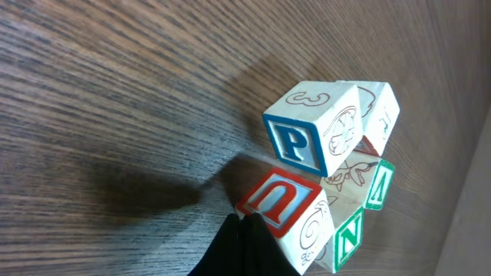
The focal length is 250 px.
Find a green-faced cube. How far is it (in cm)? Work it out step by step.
Position in the image: (360, 179)
Opposite edges: (350, 196), (366, 154)
Size in pixels = √((366 - 350)² + (196 - 154)²) = 45 px
Physical size ≈ 2.6 cm
Distance = focal length × physical size / size in pixels = 250 × 2.6 / 45 = 14.4 cm
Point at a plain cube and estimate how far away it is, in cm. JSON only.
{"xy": [379, 106], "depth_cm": 12.2}
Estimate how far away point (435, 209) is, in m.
0.429
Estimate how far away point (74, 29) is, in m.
0.063
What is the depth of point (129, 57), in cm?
7.3
